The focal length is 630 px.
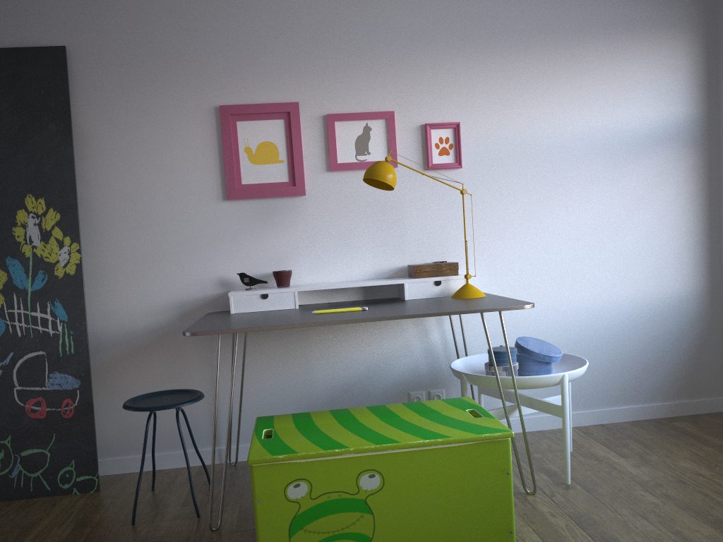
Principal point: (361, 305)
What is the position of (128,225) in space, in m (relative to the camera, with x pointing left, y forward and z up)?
(1.10, 2.95, 0.38)

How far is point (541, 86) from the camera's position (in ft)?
10.2

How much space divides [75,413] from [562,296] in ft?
7.92

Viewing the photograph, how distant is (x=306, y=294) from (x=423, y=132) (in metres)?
0.98

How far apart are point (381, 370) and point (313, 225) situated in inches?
31.5

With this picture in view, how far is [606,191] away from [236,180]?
6.12ft

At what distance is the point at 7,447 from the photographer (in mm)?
2778

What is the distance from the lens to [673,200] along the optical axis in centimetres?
325

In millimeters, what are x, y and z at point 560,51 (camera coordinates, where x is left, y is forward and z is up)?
(-994, 3114, 1267)

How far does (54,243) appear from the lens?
111 inches

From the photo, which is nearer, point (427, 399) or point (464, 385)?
point (464, 385)

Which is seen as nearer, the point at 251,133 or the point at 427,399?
the point at 251,133

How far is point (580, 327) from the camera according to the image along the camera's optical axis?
3.25 meters

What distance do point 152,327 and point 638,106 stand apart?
105 inches

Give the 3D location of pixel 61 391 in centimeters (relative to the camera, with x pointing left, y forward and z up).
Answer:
(135, 281, -39)

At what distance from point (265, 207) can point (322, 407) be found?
1026mm

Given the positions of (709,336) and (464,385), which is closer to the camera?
(464,385)

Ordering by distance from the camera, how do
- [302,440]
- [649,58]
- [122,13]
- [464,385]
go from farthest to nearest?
1. [649,58]
2. [122,13]
3. [464,385]
4. [302,440]

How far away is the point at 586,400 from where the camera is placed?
3.29 m

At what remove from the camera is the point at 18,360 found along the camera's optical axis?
2787mm

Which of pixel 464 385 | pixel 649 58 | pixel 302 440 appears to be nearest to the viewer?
pixel 302 440

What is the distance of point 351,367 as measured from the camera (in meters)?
3.13

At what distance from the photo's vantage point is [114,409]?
3018mm
